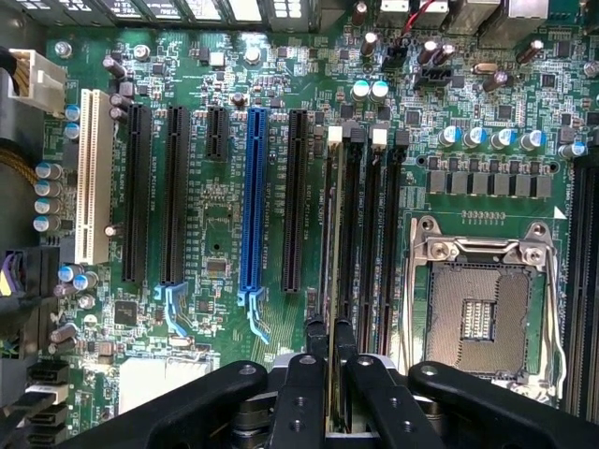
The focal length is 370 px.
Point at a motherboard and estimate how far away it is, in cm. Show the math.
Location: (369, 172)
Edge pixels: (40, 230), (572, 198)
Size in the image = sqrt((572 - 40)**2 + (230 - 198)**2) = 533 px
Real size ~ 27.1 cm
Depth = focal length * real size / size in the image = 370 * 27.1 / 533 = 18.8 cm
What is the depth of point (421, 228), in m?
0.19
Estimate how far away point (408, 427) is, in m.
0.07
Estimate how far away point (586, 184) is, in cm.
18.1
